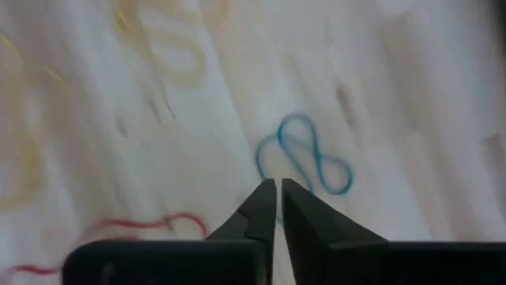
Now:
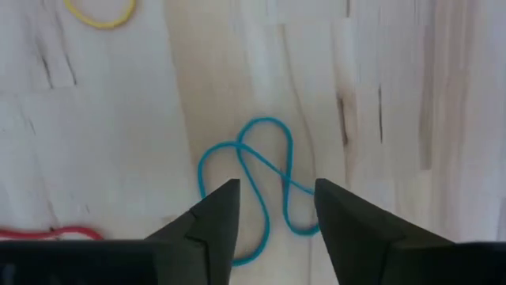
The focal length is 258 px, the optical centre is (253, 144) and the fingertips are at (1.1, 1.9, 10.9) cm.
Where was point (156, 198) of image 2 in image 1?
[230, 183]
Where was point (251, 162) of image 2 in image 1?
[290, 146]
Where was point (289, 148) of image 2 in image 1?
[314, 134]
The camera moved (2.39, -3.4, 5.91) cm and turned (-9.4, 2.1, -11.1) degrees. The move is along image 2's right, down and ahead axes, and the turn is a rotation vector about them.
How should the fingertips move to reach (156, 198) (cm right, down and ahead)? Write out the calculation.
In image 1: (230, 183)
Lens distortion: small
With the camera's turn undone = (230, 183) rotated by (9.4, -2.1, 11.1) degrees = (218, 135)
Disparity in y = 135 - 198 = -63 px
Pixels from centre = 135 - 144 = -9 px
Depth = (focal length * move down - pixels from centre * move ahead) / disparity = (258 * (-3.4) - (-9) * 5.91) / (-63) = (-877.2 - (-53.19)) / (-63) = -824.01 / (-63) = 13.1 cm
Right of the camera = (x - centre x) * depth / focal length = (156 - 253) * 13.1 / 258 = -4.9 cm
Down from the camera = (y - centre y) * depth / focal length = (198 - 144) * 13.1 / 258 = 2.7 cm
From the fingertips = (right, down, depth) - fingertips = (-4.9, 2.7, 13.1) - (1.1, 1.9, 10.9) = (-6.0, 0.8, 2.2) cm
Between the fingers? no
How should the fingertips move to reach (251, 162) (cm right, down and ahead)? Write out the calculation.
In image 1: (290, 146)
Lens distortion: small
With the camera's turn undone = (290, 146) rotated by (9.4, -2.1, 11.1) degrees = (284, 110)
Disparity in y = 110 - 162 = -52 px
Pixels from centre = 110 - 144 = -34 px
Depth = (focal length * move down - pixels from centre * move ahead) / disparity = (258 * (-3.4) - (-34) * 5.91) / (-52) = (-877.2 - (-200.94)) / (-52) = -676.26 / (-52) = 13.0 cm
Right of the camera = (x - centre x) * depth / focal length = (251 - 253) * 13.0 / 258 = -0.1 cm
Down from the camera = (y - centre y) * depth / focal length = (162 - 144) * 13.0 / 258 = 0.9 cm
From the fingertips = (right, down, depth) - fingertips = (-0.1, 0.9, 13.0) - (1.1, 1.9, 10.9) = (-1.2, -1.0, 2.1) cm
Between the fingers? no
